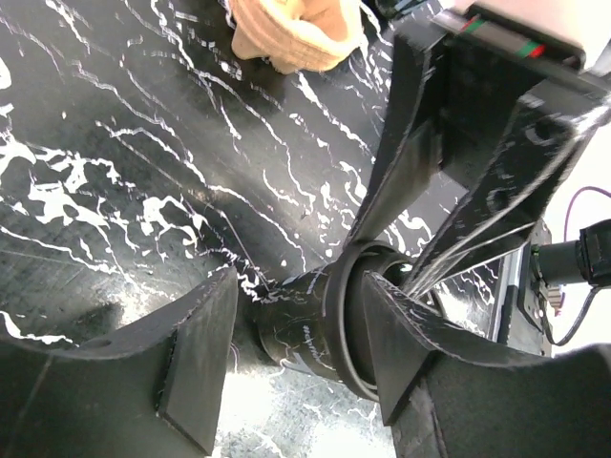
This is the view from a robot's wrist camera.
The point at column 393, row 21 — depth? 0.468 m.
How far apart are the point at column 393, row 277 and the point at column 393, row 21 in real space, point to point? 0.400 m.
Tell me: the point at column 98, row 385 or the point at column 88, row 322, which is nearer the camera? The point at column 98, row 385.
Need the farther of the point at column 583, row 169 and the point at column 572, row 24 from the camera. The point at column 583, row 169.
